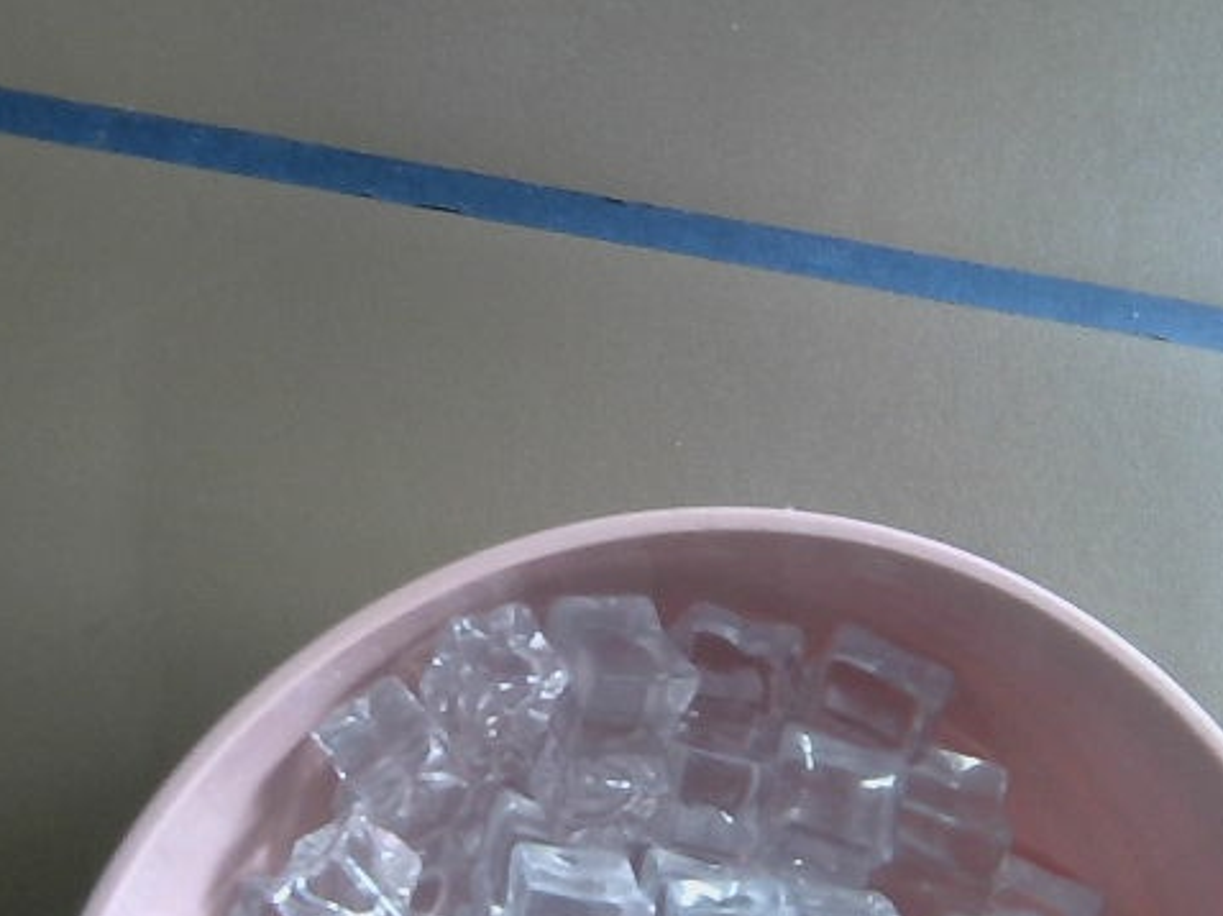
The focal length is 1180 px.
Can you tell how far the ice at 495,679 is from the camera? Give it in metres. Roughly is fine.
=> 0.21 m
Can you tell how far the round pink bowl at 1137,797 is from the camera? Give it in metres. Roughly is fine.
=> 0.20 m
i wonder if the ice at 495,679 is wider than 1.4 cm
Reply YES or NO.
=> YES
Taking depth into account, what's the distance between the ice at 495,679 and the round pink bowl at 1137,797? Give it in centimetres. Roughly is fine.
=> 11 cm
